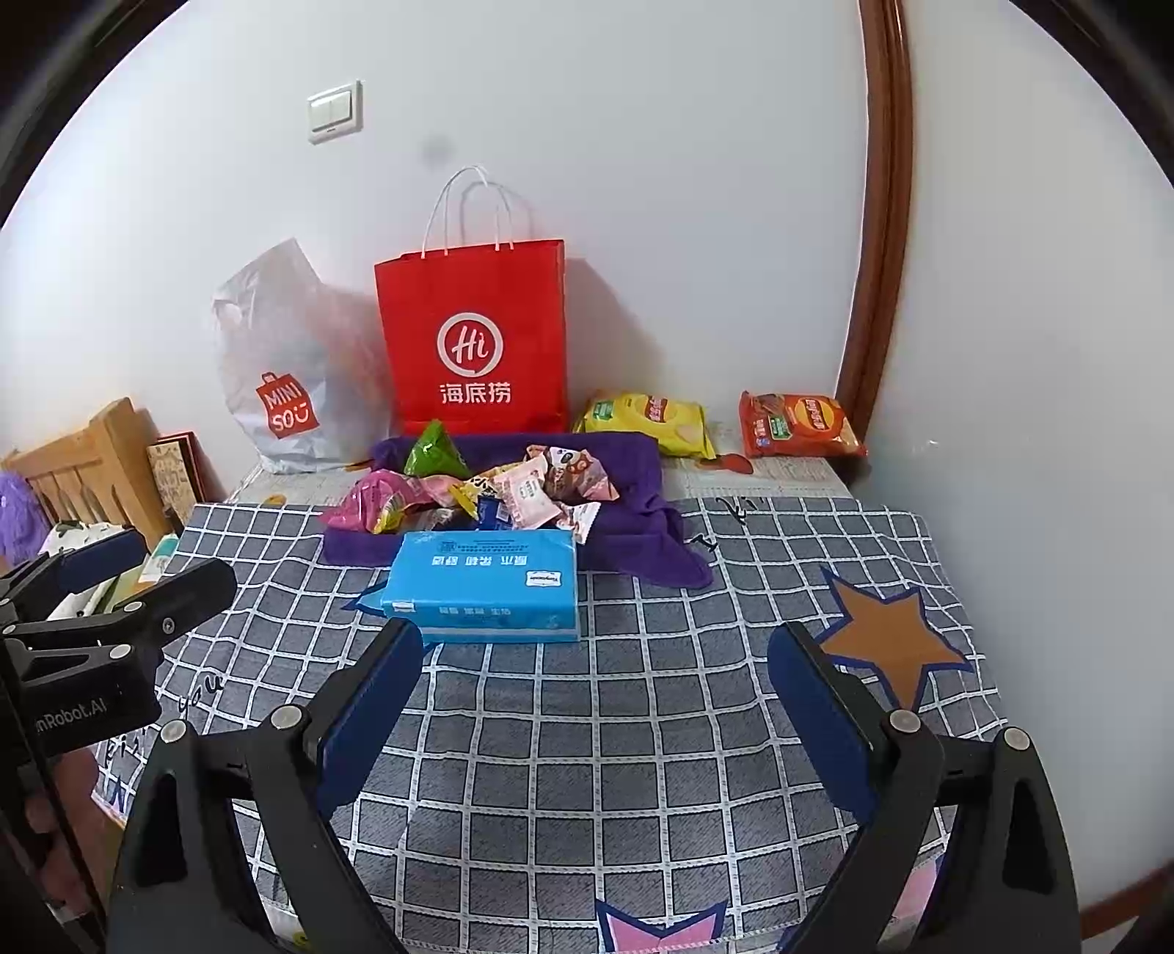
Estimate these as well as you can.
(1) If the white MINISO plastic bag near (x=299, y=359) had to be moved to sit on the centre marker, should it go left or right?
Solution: Right.
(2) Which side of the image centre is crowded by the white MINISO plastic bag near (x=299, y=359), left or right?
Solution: Left.
